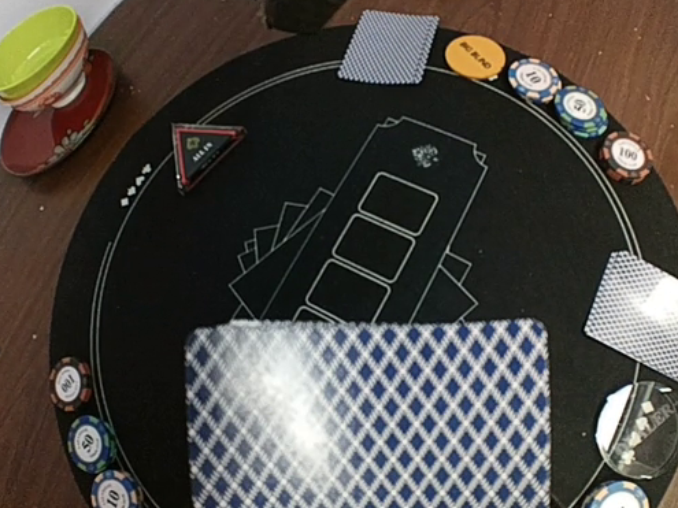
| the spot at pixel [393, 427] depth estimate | 69mm. |
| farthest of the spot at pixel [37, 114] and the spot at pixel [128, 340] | The spot at pixel [37, 114]. |
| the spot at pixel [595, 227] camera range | 274mm. |
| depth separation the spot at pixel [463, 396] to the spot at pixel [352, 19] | 314mm. |
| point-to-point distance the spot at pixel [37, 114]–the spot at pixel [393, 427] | 514mm. |
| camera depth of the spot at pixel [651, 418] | 222mm. |
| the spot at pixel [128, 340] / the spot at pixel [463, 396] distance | 296mm. |
